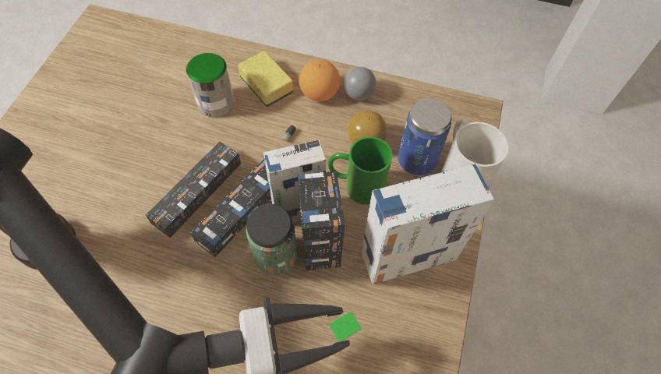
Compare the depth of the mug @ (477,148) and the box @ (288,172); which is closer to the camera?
The box
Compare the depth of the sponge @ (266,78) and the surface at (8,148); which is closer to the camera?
The surface at (8,148)
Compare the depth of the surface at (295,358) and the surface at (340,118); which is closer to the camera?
The surface at (295,358)
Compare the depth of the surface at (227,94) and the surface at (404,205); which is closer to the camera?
The surface at (404,205)
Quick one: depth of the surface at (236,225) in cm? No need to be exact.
About 87 cm
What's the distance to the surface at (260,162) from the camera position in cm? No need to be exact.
About 92 cm
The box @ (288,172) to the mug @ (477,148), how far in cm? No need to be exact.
About 38 cm
